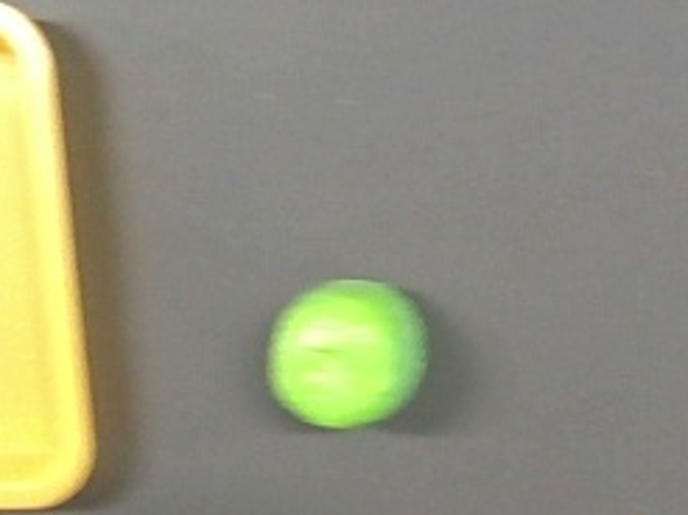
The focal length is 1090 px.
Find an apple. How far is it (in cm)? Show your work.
Pixel: (348, 354)
Endpoints: (267, 355), (429, 355)
Size in pixels = 429 - 267 = 162 px
Real size ≈ 8.2 cm
Depth = focal length × real size / size in pixels = 1090 × 8.2 / 162 = 55.2 cm
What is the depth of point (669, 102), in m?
0.559
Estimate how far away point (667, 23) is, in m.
0.553
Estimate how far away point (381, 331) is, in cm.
52.3
